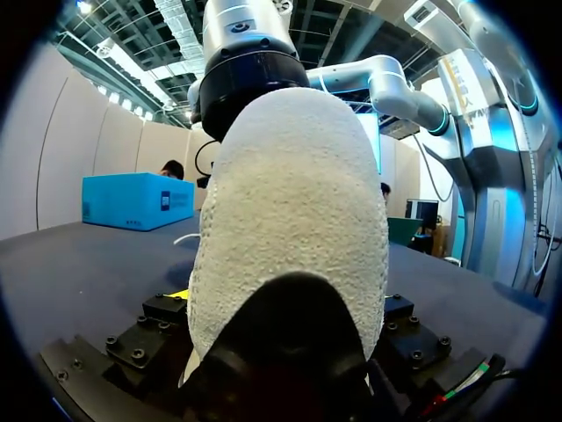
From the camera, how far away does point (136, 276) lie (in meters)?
0.155

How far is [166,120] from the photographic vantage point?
14.721 ft

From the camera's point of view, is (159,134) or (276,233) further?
(159,134)

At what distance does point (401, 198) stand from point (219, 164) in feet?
9.264

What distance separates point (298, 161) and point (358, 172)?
0.025 meters

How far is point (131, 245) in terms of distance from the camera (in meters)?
0.249

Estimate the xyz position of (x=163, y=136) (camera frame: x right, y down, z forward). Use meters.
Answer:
(-1.641, -1.114, 2.097)

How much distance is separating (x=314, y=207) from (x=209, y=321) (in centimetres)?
5.7

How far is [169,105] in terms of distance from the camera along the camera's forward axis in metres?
4.154

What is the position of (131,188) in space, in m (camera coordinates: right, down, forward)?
(-0.361, -0.065, 0.344)

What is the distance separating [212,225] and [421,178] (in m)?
3.458

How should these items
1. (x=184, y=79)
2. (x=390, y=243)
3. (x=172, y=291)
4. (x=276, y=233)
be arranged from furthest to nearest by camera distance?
(x=184, y=79) > (x=390, y=243) > (x=172, y=291) > (x=276, y=233)

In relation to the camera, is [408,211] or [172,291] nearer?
[172,291]

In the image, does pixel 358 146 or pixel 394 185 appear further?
pixel 394 185

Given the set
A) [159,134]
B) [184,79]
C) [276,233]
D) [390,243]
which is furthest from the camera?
[184,79]

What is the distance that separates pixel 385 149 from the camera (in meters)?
2.097

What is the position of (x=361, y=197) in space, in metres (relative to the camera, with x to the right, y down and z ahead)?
(0.031, -0.007, 0.065)

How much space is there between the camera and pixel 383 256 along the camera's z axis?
6.3cm

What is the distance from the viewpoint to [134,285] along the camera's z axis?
0.449 feet

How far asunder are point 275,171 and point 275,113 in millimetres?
31

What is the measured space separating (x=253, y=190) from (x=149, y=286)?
167 millimetres

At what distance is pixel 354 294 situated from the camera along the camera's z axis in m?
0.057

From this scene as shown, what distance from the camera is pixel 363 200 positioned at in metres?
0.065
